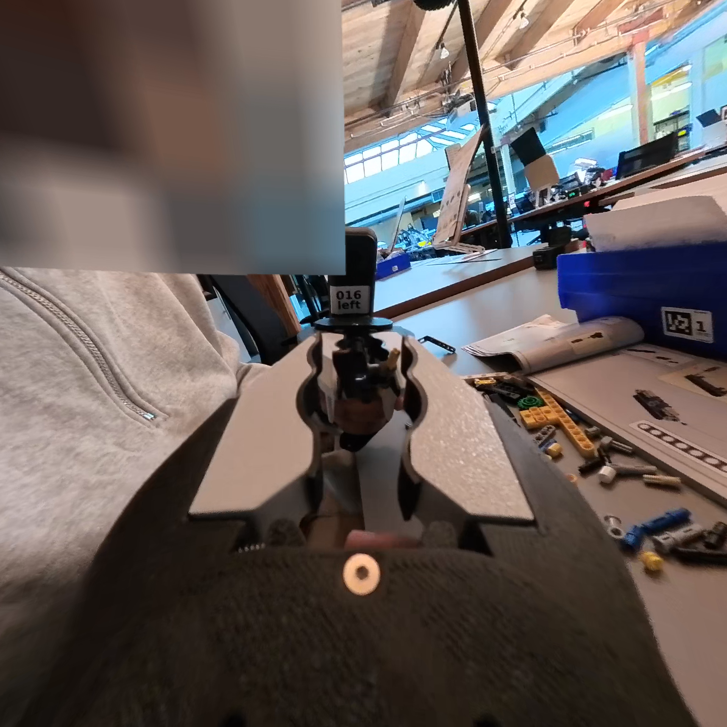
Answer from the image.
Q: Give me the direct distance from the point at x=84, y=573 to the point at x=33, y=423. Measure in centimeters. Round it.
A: roughly 7 cm
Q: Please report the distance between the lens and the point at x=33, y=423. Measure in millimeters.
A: roughly 144 mm
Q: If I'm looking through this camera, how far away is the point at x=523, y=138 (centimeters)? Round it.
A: roughly 247 cm
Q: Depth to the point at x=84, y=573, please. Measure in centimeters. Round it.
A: roughly 13 cm
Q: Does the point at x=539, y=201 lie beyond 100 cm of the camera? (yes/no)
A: yes
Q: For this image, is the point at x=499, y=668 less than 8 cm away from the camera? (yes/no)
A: yes
